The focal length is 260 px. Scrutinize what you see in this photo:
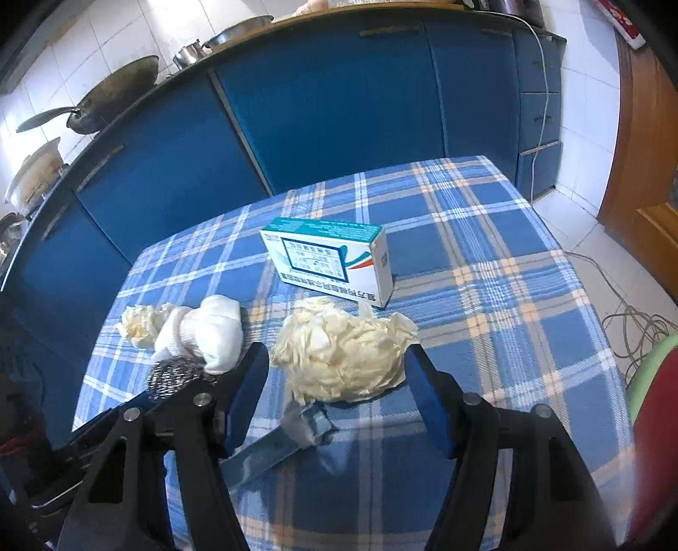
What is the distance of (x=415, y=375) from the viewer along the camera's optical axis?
96mm

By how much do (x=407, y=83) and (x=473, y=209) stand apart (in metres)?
0.446

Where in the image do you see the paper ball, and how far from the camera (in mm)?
[343, 352], 114 mm

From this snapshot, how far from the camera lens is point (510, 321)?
0.422ft

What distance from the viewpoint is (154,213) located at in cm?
43.8

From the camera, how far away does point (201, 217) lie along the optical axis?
19.39 inches

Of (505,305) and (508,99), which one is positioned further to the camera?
(508,99)

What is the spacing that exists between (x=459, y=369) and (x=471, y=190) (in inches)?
6.85

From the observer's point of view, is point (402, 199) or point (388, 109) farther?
point (388, 109)

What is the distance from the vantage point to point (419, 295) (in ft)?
0.532

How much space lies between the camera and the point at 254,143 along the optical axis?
43.7cm

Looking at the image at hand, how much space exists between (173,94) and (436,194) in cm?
46.8

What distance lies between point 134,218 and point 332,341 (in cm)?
55.2

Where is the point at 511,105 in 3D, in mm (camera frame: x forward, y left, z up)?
(538, -552, 550)

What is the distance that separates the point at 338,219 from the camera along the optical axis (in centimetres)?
24.1

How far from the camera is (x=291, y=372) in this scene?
0.119 m

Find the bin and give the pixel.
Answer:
[653,424]

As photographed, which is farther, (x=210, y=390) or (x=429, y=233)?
(x=429, y=233)

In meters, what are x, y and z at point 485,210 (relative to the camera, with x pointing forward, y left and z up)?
(0.191, -0.129, 0.059)
